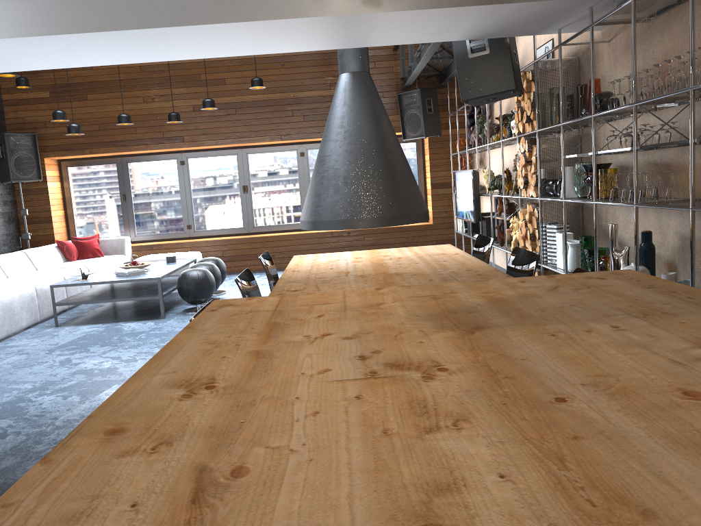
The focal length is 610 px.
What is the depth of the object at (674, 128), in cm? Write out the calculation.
Edge pixels: (669, 121), (669, 142)
Real size ~ 12.1 cm
Size in the image = 142 - 121 = 21 px
Depth = focal length * real size / size in the image = 610 * 12.1 / 21 = 351.5 cm
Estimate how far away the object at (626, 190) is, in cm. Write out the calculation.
Edge pixels: (628, 173), (627, 203)
Real size ~ 18.9 cm
Size in the image = sqrt((628 - 627)**2 + (203 - 173)**2) = 30 px
Depth = focal length * real size / size in the image = 610 * 18.9 / 30 = 384.3 cm
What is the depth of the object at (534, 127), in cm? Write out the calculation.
Edge pixels: (517, 126), (558, 128)
Real size ~ 37.1 cm
Size in the image = sqrt((558 - 517)**2 + (128 - 126)**2) = 41 px
Depth = focal length * real size / size in the image = 610 * 37.1 / 41 = 552.0 cm
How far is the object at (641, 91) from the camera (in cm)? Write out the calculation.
Edge pixels: (640, 77), (642, 101)
Real size ~ 15.4 cm
Size in the image = sqrt((642 - 640)**2 + (101 - 77)**2) = 24 px
Depth = focal length * real size / size in the image = 610 * 15.4 / 24 = 391.4 cm
